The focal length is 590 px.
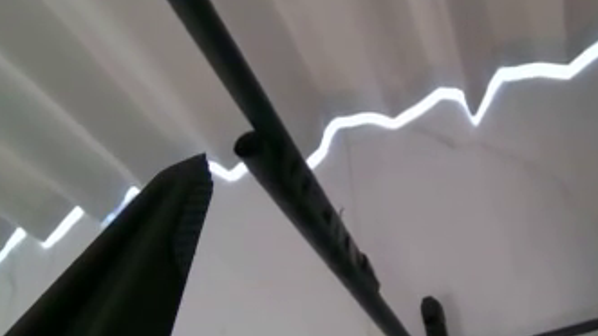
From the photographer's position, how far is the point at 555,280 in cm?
102.7

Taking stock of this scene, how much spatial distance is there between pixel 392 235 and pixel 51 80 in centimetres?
75.7

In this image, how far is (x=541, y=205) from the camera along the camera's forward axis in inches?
44.19

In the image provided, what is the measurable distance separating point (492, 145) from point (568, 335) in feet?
1.475

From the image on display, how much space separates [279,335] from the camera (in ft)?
3.915

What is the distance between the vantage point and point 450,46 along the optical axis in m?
1.252

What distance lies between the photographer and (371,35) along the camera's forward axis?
48.73 inches

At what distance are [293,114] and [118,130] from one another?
15.46 inches

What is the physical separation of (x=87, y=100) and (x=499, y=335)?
0.964 meters

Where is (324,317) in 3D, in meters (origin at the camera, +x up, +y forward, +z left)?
(-0.300, 1.176, -0.054)

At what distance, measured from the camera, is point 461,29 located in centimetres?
121.1

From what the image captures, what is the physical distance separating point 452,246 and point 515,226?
132 millimetres

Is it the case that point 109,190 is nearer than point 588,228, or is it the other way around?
point 588,228

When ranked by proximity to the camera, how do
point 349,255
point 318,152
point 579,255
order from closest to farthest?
point 349,255 < point 579,255 < point 318,152

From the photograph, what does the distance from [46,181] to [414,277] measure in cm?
89.7

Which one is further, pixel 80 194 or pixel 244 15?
pixel 80 194

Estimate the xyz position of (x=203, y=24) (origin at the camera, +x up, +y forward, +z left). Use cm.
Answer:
(8.5, 36.1, 5.5)

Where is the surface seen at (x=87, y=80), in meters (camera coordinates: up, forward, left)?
(0.179, 1.282, 0.426)

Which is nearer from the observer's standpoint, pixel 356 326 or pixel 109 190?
pixel 356 326

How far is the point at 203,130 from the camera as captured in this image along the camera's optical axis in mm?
1434

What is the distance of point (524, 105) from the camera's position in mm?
1274

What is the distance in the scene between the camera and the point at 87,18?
1178mm

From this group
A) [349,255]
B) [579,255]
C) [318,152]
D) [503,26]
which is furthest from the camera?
[318,152]
